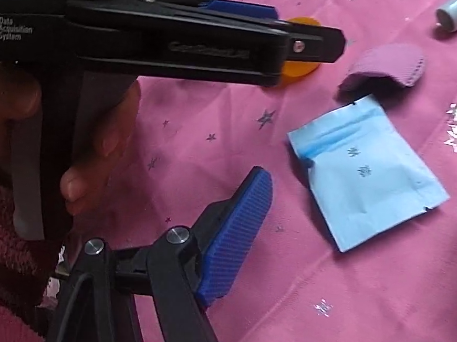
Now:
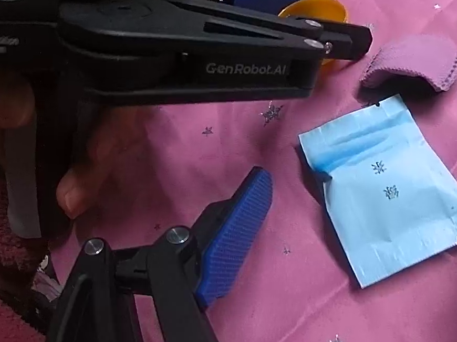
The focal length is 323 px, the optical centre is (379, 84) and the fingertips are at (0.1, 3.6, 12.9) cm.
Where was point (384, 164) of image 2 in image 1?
[358, 149]
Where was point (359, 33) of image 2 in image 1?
[331, 34]
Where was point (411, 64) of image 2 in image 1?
[381, 67]
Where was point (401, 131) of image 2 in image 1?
[373, 122]
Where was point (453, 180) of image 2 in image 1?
[419, 160]
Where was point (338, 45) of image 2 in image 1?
[310, 45]
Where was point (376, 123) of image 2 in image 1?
[352, 118]
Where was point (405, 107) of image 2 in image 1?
[377, 104]
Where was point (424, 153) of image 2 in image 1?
[393, 139]
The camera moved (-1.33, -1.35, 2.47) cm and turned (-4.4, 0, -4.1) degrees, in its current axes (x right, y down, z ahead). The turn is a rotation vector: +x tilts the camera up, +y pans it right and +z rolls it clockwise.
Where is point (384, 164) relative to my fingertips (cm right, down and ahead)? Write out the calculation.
In image 1: (358, 149)
Lens distortion: small
With the camera's turn undone = (358, 149) rotated by (4.4, 0, 4.1) degrees = (355, 122)
Parallax in y = 122 - 164 = -42 px
Pixels from centre = 122 - 84 = 38 px
Depth = (focal length * move down - pixels from centre * move ahead) / parallax = (323 * (-1.35) - 38 * 2.47) / (-42) = (-436.05 - 93.86) / (-42) = -529.91 / (-42) = 12.6 cm
Right of the camera = (x - centre x) * depth / focal length = (384 - 379) * 12.6 / 323 = 0.2 cm
Down from the camera = (y - centre y) * depth / focal length = (164 - 84) * 12.6 / 323 = 3.1 cm
Offset = (right, down, depth) - fingertips = (0.2, 3.1, 12.6) - (0.1, 3.6, 12.9) = (0.1, -0.5, -0.3) cm
Between the fingers? yes
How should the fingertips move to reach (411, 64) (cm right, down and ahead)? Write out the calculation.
In image 1: (381, 67)
Lens distortion: small
With the camera's turn undone = (381, 67) rotated by (4.4, 0, 4.1) degrees = (383, 42)
Parallax in x = 383 - 411 = -28 px
Pixels from centre = 383 - 379 = 4 px
Depth = (focal length * move right - pixels from centre * move ahead) / parallax = (323 * (-1.33) - 4 * 2.47) / (-28) = (-429.59 - 9.88) / (-28) = -439.47 / (-28) = 15.7 cm
Right of the camera = (x - centre x) * depth / focal length = (411 - 379) * 15.7 / 323 = 1.6 cm
Down from the camera = (y - centre y) * depth / focal length = (64 - 84) * 15.7 / 323 = -1.0 cm
Offset = (right, down, depth) - fingertips = (1.6, -1.0, 15.7) - (0.1, 3.6, 12.9) = (1.5, -4.6, 2.8) cm
Between the fingers? no
